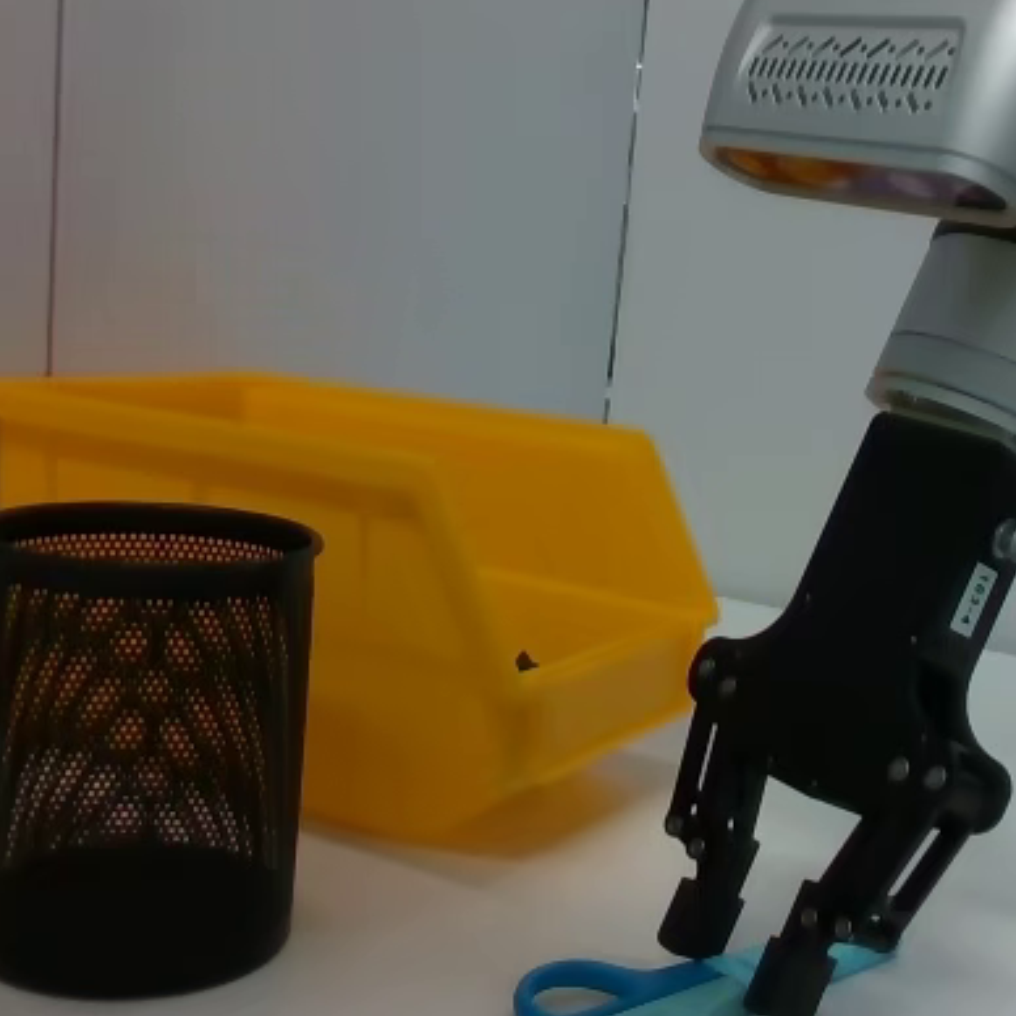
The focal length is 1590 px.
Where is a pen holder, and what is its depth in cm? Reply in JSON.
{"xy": [140, 629], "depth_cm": 36.1}
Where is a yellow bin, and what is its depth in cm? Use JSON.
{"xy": [496, 538], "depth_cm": 59.3}
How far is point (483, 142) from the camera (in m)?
0.772
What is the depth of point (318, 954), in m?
0.409
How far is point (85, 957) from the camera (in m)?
0.374
